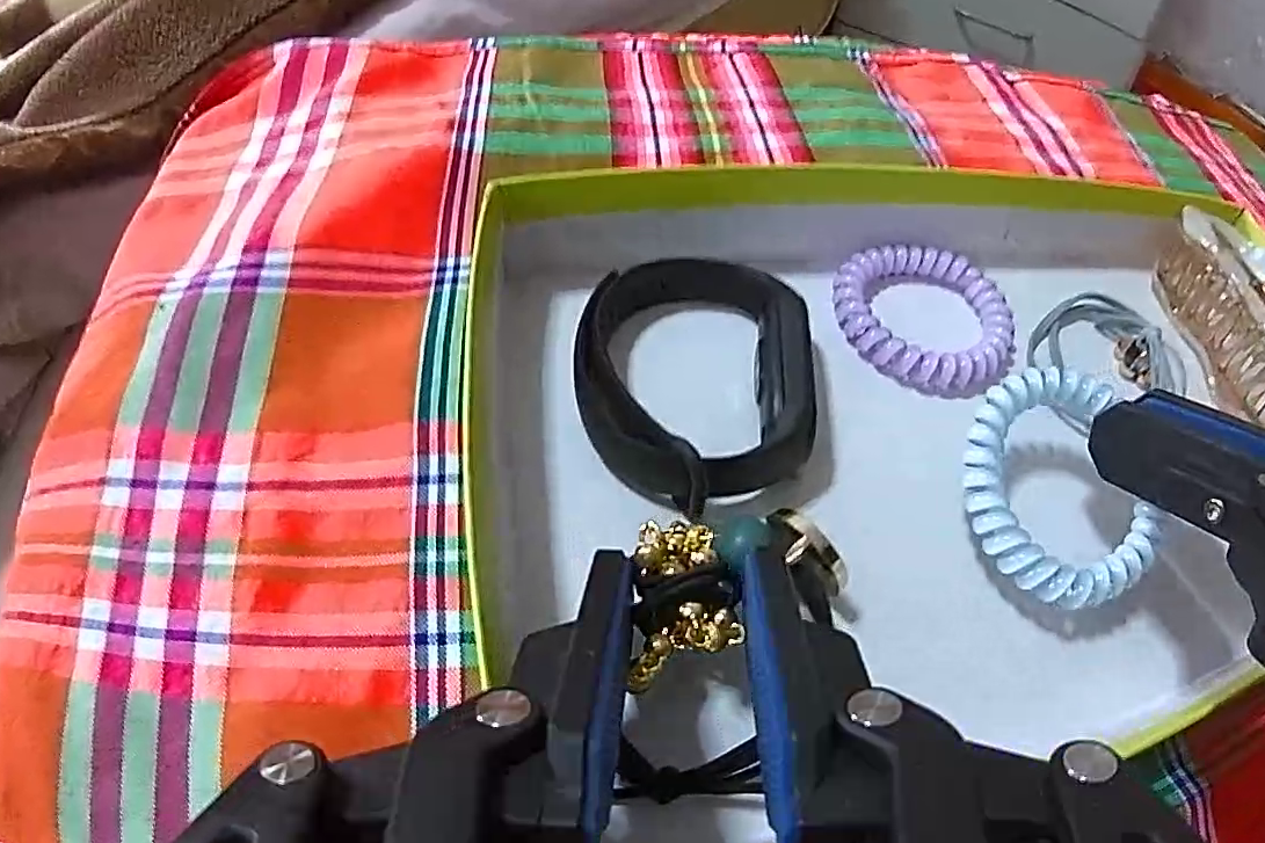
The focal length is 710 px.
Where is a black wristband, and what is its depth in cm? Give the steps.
Pixel: (639, 450)
Edges: (576, 397), (813, 377)
Span in the image = sqrt((813 - 576)^2 + (397 - 377)^2) = 238 px
Actual span ≈ 5.1 cm
Distance from the camera = focal length * actual span / span in the image = 710 * 5.1 / 238 = 15.2 cm
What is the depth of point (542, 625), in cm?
13.2
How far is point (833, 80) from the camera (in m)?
0.27
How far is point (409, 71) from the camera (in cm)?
23.7
